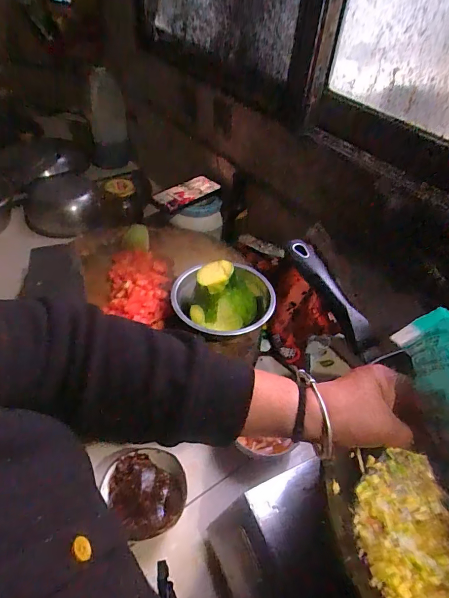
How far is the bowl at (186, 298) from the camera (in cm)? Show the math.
Endpoints: (170, 299), (275, 299)
Actual size ~ 17.2 cm
Size in pixels = 275 - 170 = 105 px
Focal length ~ 380 px
Distance = focal length * actual size / size in pixels = 380 * 17.2 / 105 = 62.2 cm
